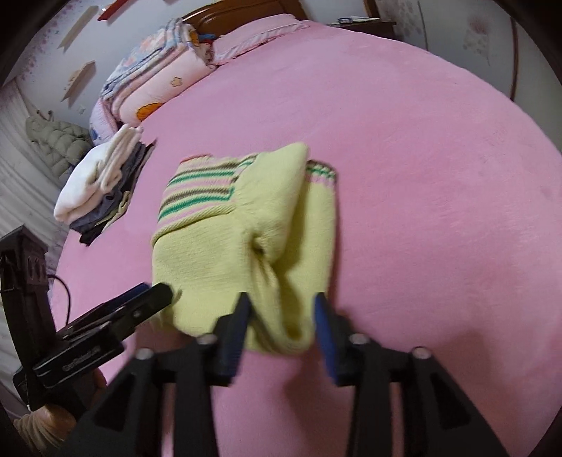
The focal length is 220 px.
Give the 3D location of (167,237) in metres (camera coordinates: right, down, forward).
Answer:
(-0.093, -0.004, 0.157)

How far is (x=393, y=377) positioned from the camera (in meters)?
0.062

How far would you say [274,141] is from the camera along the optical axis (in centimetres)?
28.6

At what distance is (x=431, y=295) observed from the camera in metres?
0.121

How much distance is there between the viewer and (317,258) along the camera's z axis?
15.0 centimetres

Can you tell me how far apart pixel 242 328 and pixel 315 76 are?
19.30 inches

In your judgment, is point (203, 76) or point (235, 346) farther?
point (203, 76)

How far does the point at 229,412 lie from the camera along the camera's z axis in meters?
0.126

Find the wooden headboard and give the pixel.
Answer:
[242, 15]

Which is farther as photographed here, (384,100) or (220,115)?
(220,115)

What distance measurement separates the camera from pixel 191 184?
0.193 metres

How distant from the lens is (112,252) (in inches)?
13.78

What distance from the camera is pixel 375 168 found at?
0.631ft

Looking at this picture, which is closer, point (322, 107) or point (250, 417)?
point (250, 417)

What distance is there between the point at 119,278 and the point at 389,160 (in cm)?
42.5

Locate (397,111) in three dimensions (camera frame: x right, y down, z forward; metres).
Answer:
(0.158, -0.179, 0.223)

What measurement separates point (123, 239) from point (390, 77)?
0.609 metres

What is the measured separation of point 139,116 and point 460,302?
1.484 m
